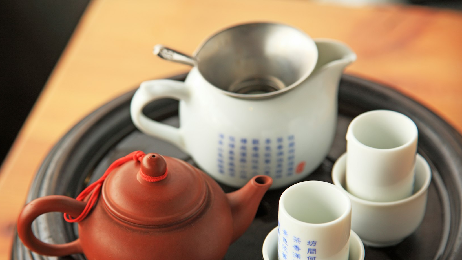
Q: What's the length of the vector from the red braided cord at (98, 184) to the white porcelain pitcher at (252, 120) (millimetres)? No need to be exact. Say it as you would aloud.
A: One hundred three millimetres
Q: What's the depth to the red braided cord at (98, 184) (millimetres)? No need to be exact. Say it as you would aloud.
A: Four hundred seventy-six millimetres
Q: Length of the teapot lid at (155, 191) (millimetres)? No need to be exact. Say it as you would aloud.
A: Fifty-eight millimetres
